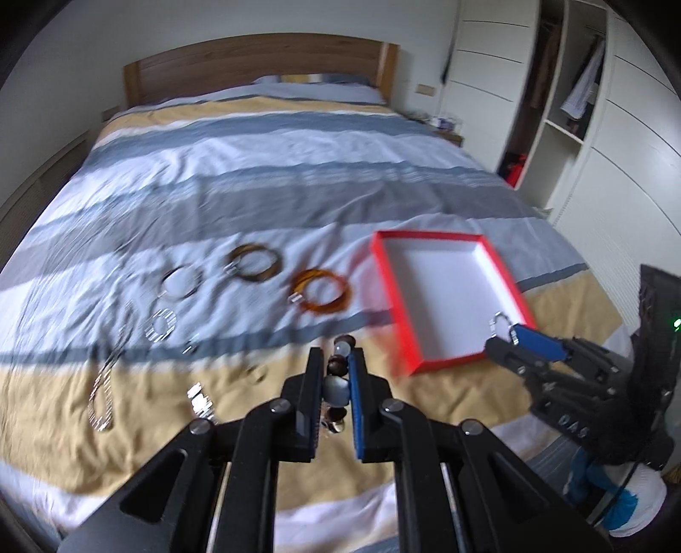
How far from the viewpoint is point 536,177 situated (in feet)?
4.01

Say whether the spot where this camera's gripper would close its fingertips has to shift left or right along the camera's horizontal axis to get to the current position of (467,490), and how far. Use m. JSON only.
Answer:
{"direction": "right", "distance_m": 0.031}

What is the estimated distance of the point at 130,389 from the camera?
206 millimetres

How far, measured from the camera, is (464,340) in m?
0.31

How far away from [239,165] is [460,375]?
63.8 cm

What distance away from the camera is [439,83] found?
1.51 meters

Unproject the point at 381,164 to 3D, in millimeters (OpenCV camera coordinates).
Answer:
(117, -318, 624)

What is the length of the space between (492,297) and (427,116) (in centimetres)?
196.5

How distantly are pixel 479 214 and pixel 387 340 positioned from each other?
0.42 meters

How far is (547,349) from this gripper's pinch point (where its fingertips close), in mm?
174

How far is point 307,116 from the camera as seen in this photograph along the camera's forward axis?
96.0cm

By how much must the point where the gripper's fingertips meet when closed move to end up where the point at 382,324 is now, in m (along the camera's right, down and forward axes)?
(0.056, 0.011, 0.182)

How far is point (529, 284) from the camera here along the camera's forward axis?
38.8 centimetres

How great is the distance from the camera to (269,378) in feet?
0.82

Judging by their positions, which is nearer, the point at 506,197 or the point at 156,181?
the point at 156,181

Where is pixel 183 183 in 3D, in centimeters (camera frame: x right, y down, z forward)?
(-35.7, -23.9, 49.9)

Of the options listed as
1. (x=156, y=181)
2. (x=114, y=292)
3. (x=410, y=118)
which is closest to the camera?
(x=114, y=292)

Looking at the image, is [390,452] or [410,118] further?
[410,118]

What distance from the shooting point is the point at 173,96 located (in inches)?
42.92

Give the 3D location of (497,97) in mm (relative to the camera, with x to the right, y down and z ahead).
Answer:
(1026, -1215, 1102)

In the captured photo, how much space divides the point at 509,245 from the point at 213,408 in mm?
576

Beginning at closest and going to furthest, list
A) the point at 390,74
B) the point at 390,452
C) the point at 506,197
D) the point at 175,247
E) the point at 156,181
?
the point at 390,452 < the point at 175,247 < the point at 156,181 < the point at 506,197 < the point at 390,74

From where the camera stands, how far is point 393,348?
290 millimetres

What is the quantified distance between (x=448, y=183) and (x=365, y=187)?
252mm

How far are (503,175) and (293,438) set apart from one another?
6.257 ft

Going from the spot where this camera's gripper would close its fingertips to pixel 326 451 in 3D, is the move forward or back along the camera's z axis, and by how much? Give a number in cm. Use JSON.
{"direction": "forward", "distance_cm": 7.3}

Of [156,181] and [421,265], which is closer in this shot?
[421,265]
